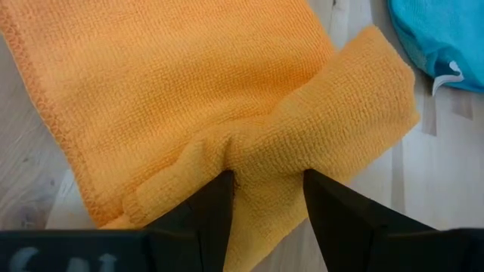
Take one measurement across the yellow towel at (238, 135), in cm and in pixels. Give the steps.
Real span ≈ 16.5 cm
Opposite edges: (54, 135), (402, 135)
Span in pixels = 402 - 54 = 348 px
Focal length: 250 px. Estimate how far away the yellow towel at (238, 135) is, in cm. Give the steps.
Depth = focal length × real span / span in pixels = 250 × 16.5 / 348 = 11.9 cm
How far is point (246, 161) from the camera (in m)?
0.11
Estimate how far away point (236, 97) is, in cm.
12.6
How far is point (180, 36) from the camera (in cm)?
12.3
